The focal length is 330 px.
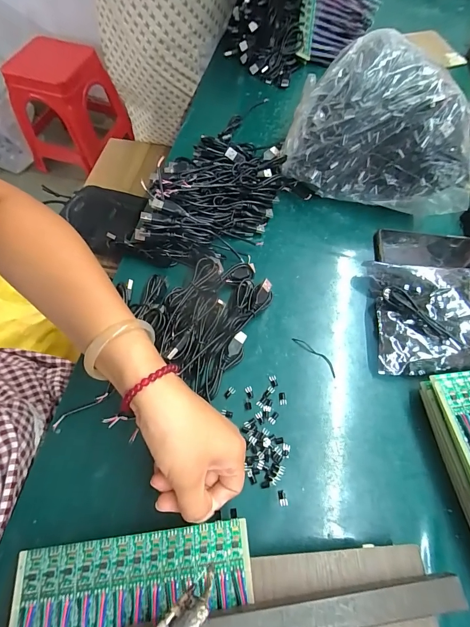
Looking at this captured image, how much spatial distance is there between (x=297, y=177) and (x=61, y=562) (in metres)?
0.463

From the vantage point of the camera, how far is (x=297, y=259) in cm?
41.4

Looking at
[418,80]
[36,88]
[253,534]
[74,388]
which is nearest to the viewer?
[253,534]

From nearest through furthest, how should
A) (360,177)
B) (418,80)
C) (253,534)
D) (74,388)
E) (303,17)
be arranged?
(253,534), (74,388), (418,80), (360,177), (303,17)

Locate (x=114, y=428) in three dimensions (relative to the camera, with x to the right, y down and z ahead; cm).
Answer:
(-11.3, 10.8, 30.9)

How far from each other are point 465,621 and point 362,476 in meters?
0.124

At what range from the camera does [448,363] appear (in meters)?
0.333

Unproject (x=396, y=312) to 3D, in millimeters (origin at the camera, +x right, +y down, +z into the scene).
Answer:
(179, -1, 360)

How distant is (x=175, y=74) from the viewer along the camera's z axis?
61.3 cm

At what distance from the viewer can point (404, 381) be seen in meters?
0.349

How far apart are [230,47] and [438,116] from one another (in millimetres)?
416

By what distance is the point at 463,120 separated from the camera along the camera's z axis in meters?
0.361

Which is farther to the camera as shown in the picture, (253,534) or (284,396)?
(284,396)

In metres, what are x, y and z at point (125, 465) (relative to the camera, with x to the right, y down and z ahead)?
(-0.099, 0.138, 0.298)

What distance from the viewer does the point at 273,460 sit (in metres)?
0.305

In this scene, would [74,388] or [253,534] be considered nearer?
[253,534]

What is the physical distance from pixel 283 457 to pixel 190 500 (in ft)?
0.349

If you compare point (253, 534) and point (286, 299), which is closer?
point (253, 534)

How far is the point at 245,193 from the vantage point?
0.405 metres

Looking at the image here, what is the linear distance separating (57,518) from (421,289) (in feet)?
1.383

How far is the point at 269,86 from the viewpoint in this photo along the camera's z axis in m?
0.566

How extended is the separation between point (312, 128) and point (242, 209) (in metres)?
0.128

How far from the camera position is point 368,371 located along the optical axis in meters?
0.350
